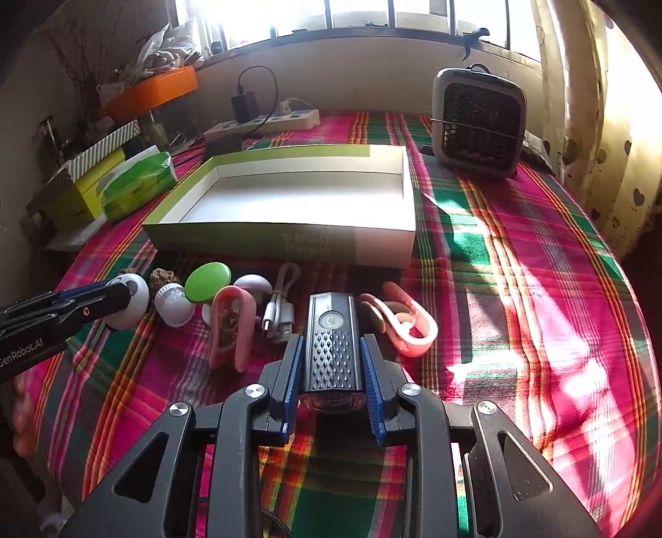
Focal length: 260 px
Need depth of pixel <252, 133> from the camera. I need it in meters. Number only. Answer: 0.44
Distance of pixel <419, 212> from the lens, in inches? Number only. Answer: 9
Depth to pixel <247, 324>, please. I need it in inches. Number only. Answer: 5
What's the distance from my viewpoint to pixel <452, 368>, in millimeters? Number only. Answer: 124
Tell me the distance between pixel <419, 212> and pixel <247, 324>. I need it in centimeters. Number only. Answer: 17
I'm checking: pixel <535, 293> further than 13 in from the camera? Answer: no
